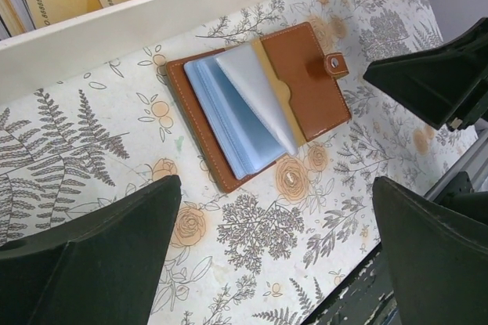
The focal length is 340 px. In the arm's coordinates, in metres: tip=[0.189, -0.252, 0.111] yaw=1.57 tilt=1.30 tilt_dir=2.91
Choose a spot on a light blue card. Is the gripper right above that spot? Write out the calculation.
Light blue card: at (223, 117)
Going straight down, the gripper lands at: (177, 207)
Offset right in the picture ≈ 0.024 m
Offset up in the picture ≈ 0.068 m
Picture right, in the arm's axes = (cos(yaw), sin(yaw)) = (cos(1.57), sin(1.57)) = (0.001, 1.000)
Picture up, in the arm's axes = (-sin(yaw), cos(yaw)) = (-1.000, 0.001)
Move = offset right · picture right + offset up · picture up = 0.024 · (0.001, 1.000) + 0.068 · (-1.000, 0.001) = (-0.068, 0.024) m
Target = tip + move = (0.189, -0.252) + (-0.068, 0.024) = (0.121, -0.228) m
Length of the move = √((-0.068)² + 0.024²) = 0.072 m
Lined up (within 0.02 m)? 0.072 ≥ 0.02, so no
